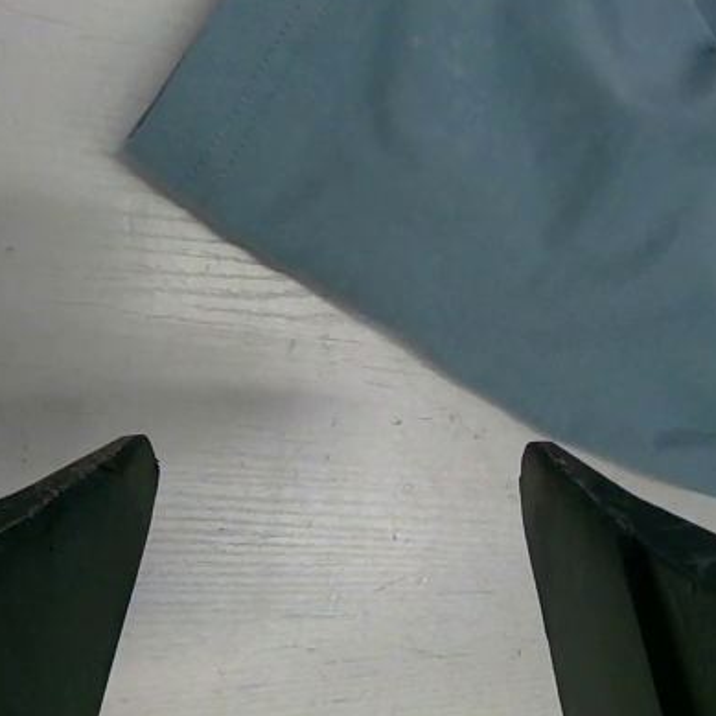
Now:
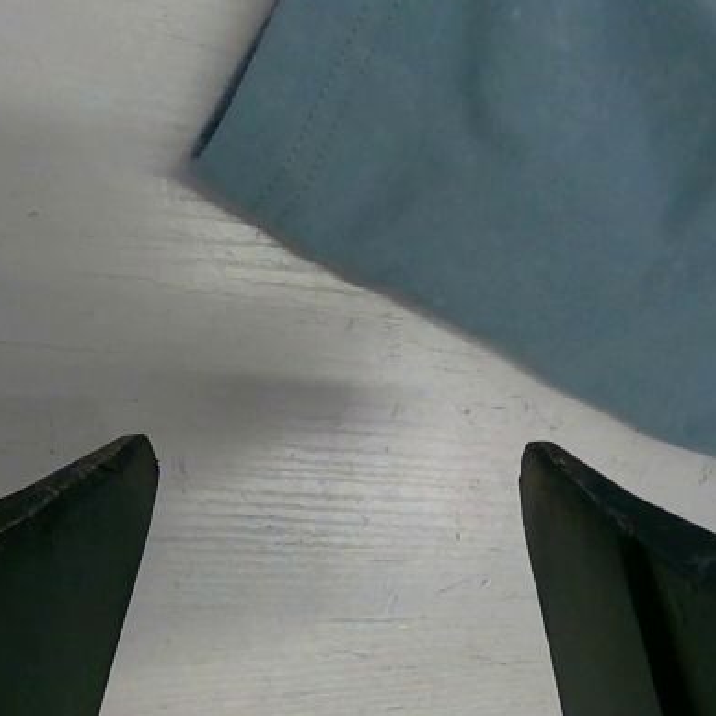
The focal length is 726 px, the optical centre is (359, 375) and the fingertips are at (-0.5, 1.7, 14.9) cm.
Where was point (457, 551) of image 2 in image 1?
[394, 550]
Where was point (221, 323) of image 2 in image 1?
[176, 341]
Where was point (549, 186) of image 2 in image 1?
[444, 192]
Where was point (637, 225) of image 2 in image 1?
[523, 233]
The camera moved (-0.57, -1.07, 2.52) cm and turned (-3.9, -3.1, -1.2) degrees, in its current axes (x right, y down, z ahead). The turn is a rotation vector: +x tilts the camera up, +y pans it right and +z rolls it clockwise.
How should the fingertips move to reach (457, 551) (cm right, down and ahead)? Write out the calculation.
Same point in image 1: (394, 550)
Lens distortion: small
Corrected for the turn = (394, 550) rotated by (3.9, 3.1, 1.2) degrees = (430, 500)
Parallax in y = 500 - 551 = -51 px
Pixels from centre = 500 - 375 = 125 px
Depth = (focal length × move down - pixels from centre × move ahead) / parallax = (726 × (-1.07) - 125 × 2.52) / (-51) = (-776.82 - 315) / (-51) = -1091.82 / (-51) = 21.4 cm
Right of the camera = (x - centre x) × depth / focal length = (457 - 359) × 21.4 / 726 = 2.9 cm
Down from the camera = (y - centre y) × depth / focal length = (551 - 375) × 21.4 / 726 = 5.2 cm
Offset = (right, down, depth) - fingertips = (2.9, 5.2, 21.4) - (-0.5, 1.7, 14.9) = (3.4, 3.5, 6.5) cm
Between the fingers? no
